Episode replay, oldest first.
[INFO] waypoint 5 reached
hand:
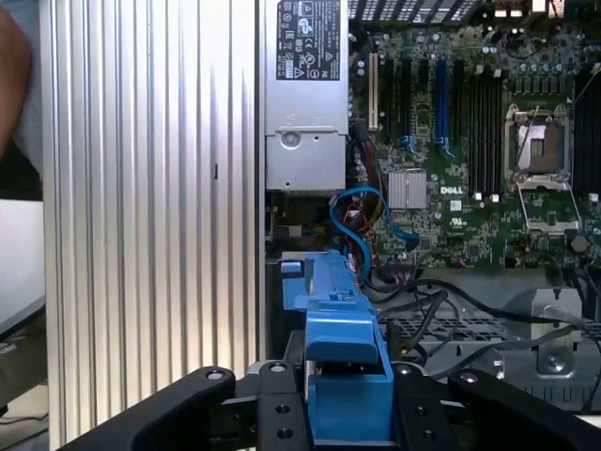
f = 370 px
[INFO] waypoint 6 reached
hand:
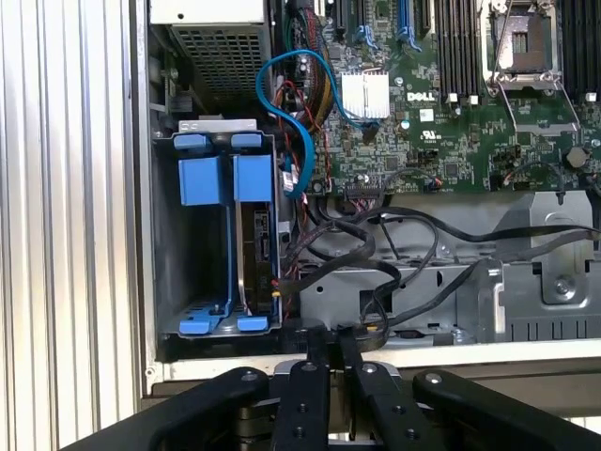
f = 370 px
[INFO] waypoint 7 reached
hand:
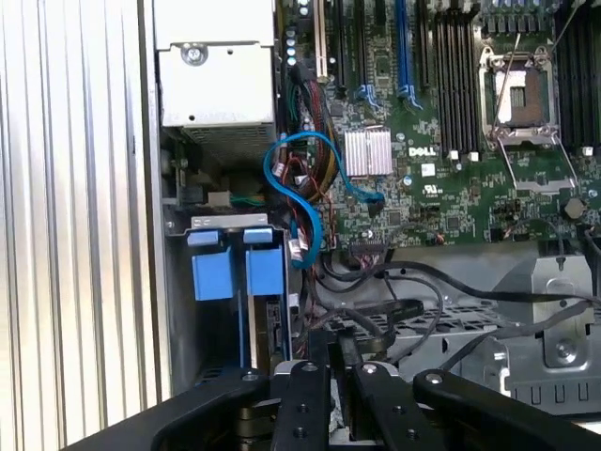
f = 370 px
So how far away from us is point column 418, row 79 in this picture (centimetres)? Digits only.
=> 35.9
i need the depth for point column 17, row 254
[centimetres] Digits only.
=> 34.6
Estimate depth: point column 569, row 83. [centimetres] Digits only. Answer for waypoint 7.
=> 36.7
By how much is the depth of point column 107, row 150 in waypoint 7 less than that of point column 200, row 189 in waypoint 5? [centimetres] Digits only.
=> 9.8
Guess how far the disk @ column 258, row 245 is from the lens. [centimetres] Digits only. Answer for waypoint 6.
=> 21.7
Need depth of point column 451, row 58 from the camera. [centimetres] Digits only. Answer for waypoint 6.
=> 35.2
